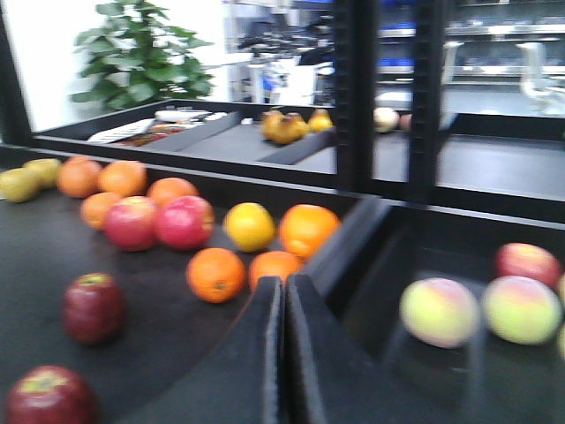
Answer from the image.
From where this photo was taken, how far away is the surface at (545, 329)? In cm, please. Spell it out.
Forty-nine centimetres
How far away does the surface at (386, 137) sit from the point where this was shot? In cm, please. Spell it out.
One hundred forty-three centimetres
Between the surface at (196, 71) and the surface at (489, 205), how far is it? In cm, please. Spell it out.
Two hundred twenty-seven centimetres
Given the surface at (196, 71) and the surface at (361, 404), return the one closer to the camera.
The surface at (361, 404)
What's the range from the camera to the surface at (468, 171)? In cm, please. Spell it out.
One hundred seven centimetres
From this vantage point, how far off is the surface at (489, 205)? In cm, please. Spell it out.
Seventy-six centimetres
What's the length of the vector from the surface at (386, 137) to the surface at (545, 329)? In cm, please. Spell it out.
One hundred centimetres
